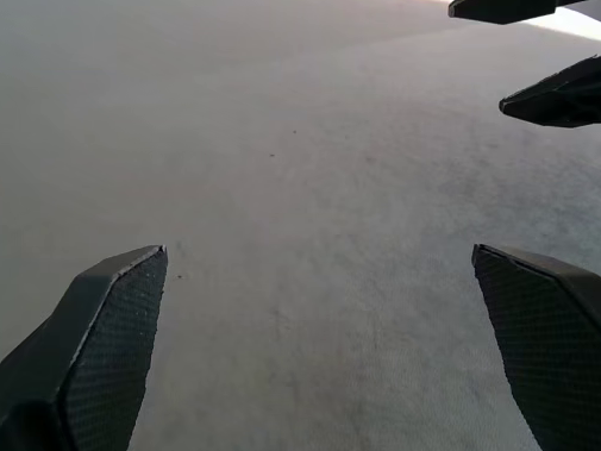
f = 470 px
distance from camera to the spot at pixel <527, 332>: 8.6 centimeters
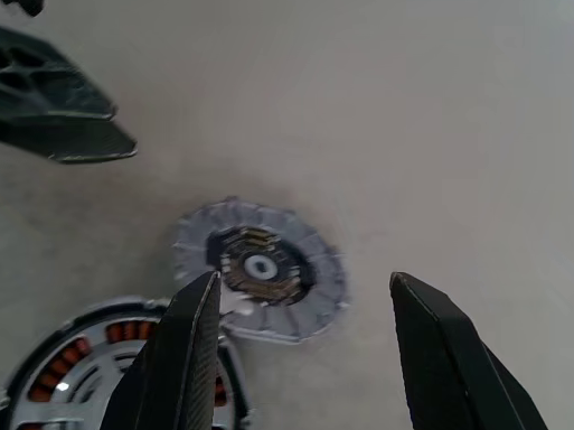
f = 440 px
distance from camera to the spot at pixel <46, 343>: 16.3 centimeters
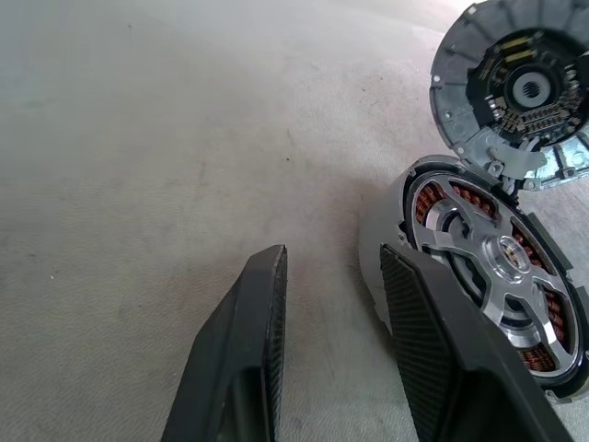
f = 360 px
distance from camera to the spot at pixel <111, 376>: 8.4 centimeters
